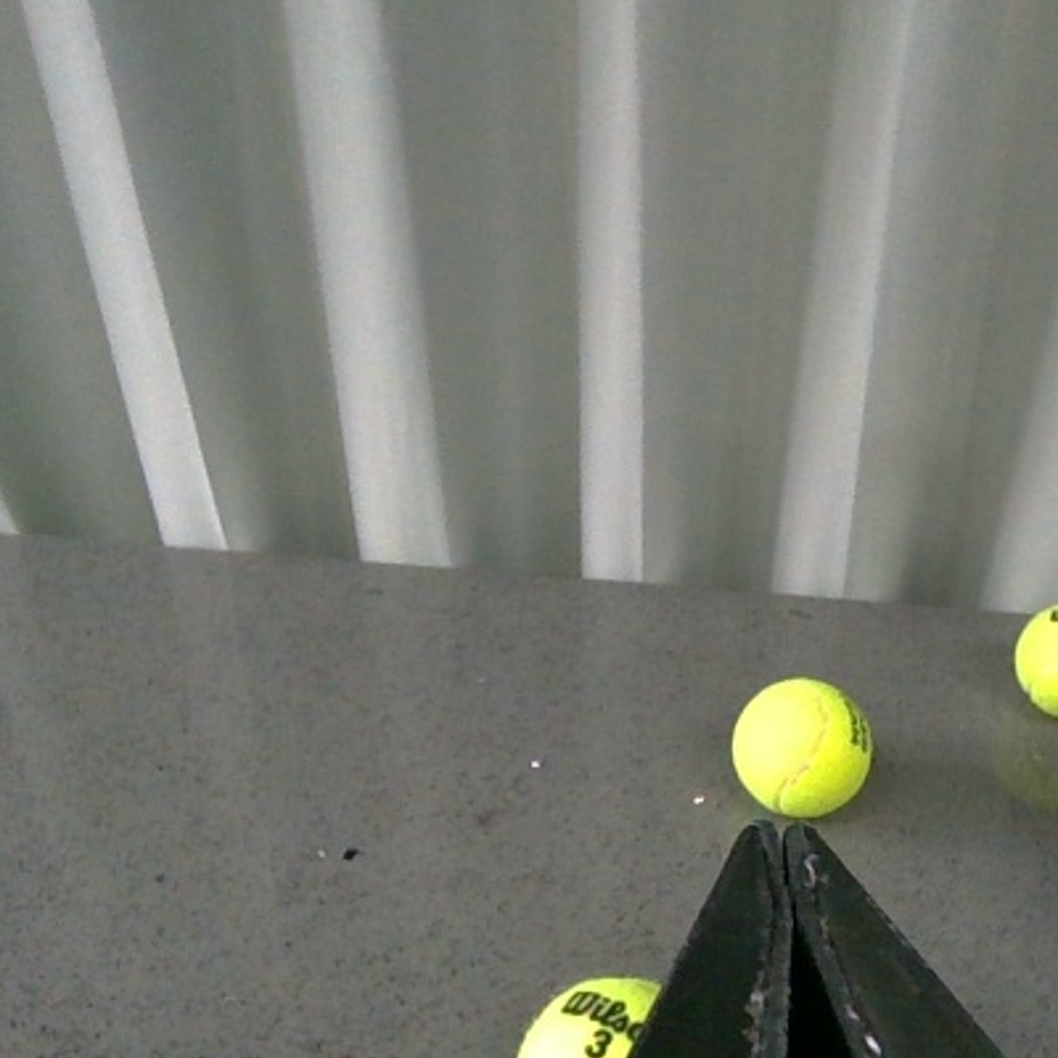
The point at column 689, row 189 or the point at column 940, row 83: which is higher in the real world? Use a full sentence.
The one that's higher is the point at column 940, row 83.

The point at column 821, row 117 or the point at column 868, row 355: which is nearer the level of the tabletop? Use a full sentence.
The one that's lower is the point at column 868, row 355.

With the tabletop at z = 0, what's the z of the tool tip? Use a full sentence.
The tool tip's height over the tabletop is 271 mm.

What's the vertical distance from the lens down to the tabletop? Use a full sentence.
The lens's height over the tabletop is 341 mm.

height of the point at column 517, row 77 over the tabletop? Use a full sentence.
The point at column 517, row 77 is 304 mm above the tabletop.

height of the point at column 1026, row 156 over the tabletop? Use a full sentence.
Relative to the tabletop, the height of the point at column 1026, row 156 is 281 mm.

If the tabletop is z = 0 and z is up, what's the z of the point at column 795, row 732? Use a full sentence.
Relative to the tabletop, the height of the point at column 795, row 732 is 53 mm.

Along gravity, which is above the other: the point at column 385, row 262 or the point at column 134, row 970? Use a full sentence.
Of the point at column 385, row 262 and the point at column 134, row 970, the point at column 385, row 262 is higher.

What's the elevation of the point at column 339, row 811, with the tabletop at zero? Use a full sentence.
Measured up from the tabletop, the point at column 339, row 811 is at 0 mm.

